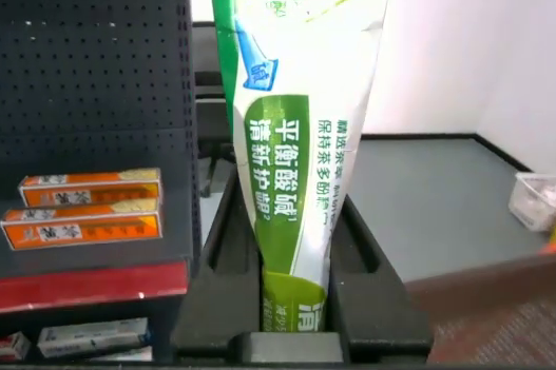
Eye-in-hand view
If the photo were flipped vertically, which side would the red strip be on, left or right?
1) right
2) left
2
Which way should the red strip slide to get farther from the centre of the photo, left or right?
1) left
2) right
1
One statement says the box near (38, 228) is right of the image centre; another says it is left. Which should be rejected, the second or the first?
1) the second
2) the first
2
